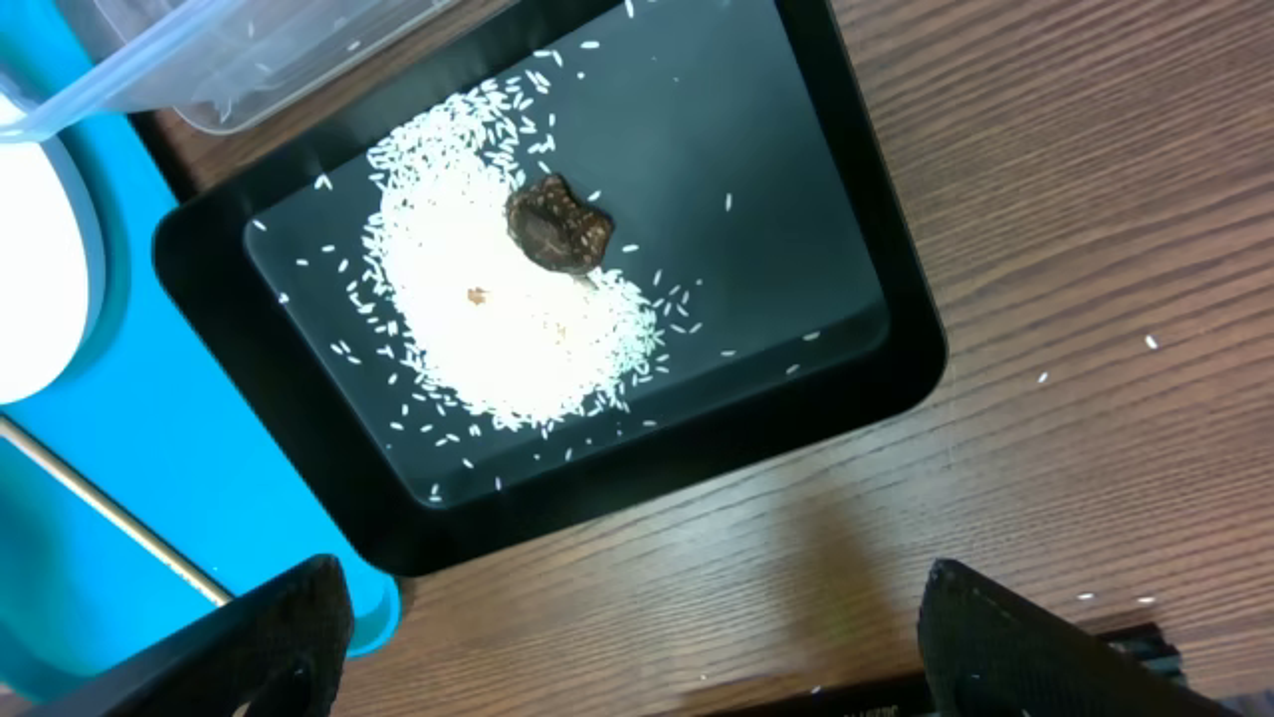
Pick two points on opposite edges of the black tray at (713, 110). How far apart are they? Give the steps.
Real size ≈ 19.3 cm
Edges: (460, 41), (620, 506)
Size in pixels = sqrt((620 - 460)^2 + (506 - 41)^2) = 492 px
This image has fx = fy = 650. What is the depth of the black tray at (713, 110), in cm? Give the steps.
Distance = focal length * real size / size in pixels = 650 * 19.3 / 492 = 25.5 cm
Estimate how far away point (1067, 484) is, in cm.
28.9
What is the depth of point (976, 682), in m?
0.081
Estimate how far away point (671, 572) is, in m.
0.334
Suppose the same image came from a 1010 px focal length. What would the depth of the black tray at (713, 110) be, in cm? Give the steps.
Distance = focal length * real size / size in pixels = 1010 * 19.3 / 492 = 39.6 cm
